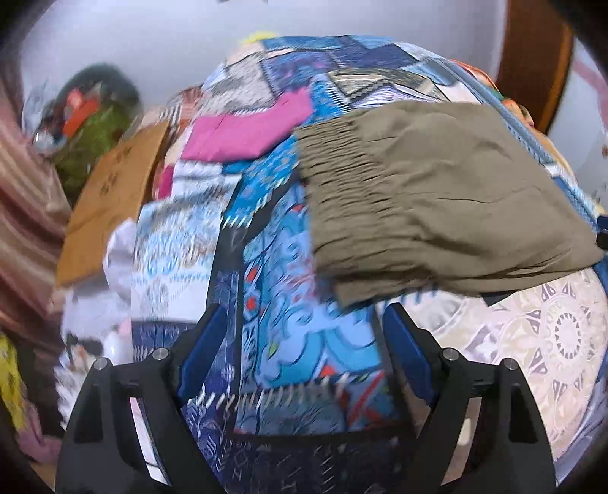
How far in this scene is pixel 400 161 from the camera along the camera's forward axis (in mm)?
145

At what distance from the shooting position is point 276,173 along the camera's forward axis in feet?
0.87

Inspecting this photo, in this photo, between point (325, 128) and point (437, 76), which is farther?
point (437, 76)

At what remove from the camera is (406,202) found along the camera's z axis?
12.7 centimetres

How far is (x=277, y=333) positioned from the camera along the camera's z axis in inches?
5.63

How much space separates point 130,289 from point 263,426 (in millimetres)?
317

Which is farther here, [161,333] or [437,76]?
[437,76]

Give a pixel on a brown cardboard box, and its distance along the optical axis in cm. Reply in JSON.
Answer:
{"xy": [110, 198], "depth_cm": 40.2}

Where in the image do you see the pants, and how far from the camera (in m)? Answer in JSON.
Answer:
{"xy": [437, 190], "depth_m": 0.129}

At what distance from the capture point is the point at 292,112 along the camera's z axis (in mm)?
348

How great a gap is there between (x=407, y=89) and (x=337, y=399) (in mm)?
428

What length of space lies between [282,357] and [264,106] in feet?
1.73

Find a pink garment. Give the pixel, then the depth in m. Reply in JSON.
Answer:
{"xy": [243, 129], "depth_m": 0.385}

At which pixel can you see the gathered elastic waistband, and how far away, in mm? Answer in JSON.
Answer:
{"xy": [334, 182], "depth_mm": 144}

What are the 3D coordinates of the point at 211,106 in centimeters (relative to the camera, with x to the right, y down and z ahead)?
(-23.2, -33.9, 46.5)

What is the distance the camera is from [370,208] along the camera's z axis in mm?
126

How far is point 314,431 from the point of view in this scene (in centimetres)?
9.9

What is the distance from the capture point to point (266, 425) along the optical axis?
12.0 cm

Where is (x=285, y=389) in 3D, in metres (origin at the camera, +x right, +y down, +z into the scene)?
(-0.013, 0.090, 0.125)

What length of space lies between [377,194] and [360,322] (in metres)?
0.07
